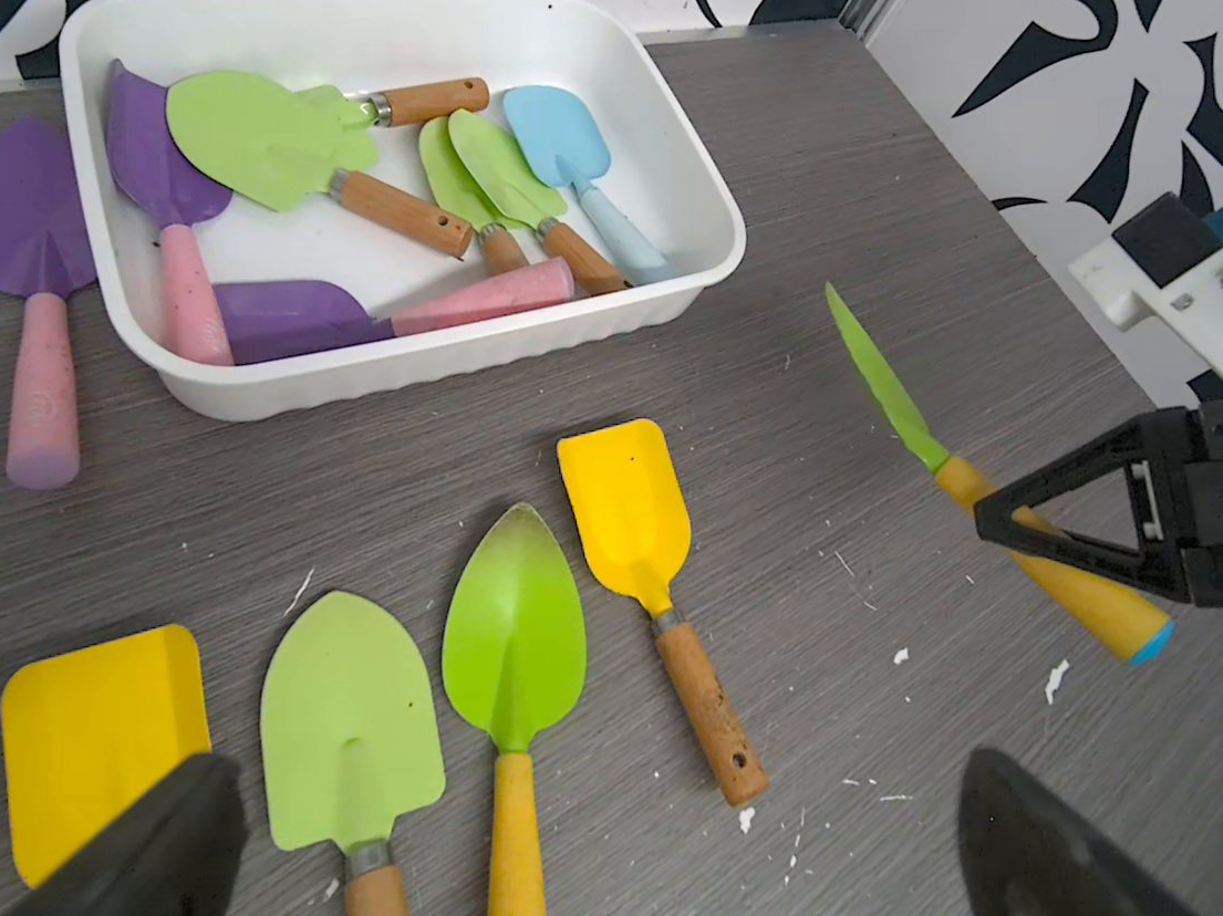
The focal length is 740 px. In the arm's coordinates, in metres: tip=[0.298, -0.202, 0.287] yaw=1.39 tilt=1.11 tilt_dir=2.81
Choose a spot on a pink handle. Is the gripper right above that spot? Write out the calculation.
Pink handle: at (40, 420)
Going straight down, the gripper lands at: (397, 896)
Gap right in the picture ≈ -0.177 m
Gap up in the picture ≈ 0.159 m
Picture right, in the arm's axes = (cos(yaw), sin(yaw)) = (cos(1.39), sin(1.39)) = (0.180, 0.984)
Picture up, in the arm's axes = (-sin(yaw), cos(yaw)) = (-0.984, 0.180)
Move = gap right * picture right + gap up * picture up = -0.177 * (0.180, 0.984) + 0.159 * (-0.984, 0.180) = (-0.188, -0.146) m
New position = tip + move = (0.298, -0.202) + (-0.188, -0.146) = (0.110, -0.348) m
Length of the move = sqrt((-0.188)^2 + (-0.146)^2) = 0.238 m
Lined up (within 0.02 m)? 0.238 >= 0.02, so no
